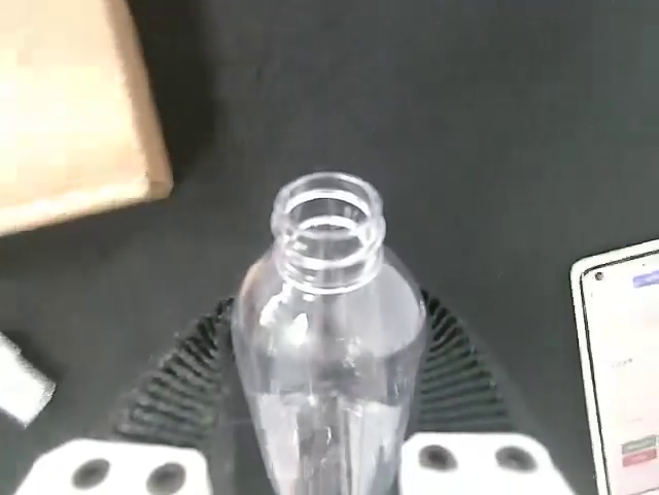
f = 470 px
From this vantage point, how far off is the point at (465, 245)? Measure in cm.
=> 26.2 centimetres or so.
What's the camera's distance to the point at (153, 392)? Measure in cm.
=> The point at (153, 392) sits about 9.1 centimetres away.
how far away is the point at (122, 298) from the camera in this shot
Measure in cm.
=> About 24.6 centimetres.
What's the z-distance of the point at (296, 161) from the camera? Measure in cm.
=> 24.4 centimetres.
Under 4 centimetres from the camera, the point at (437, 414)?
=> No
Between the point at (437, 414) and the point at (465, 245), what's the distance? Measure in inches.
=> ~7.3 inches
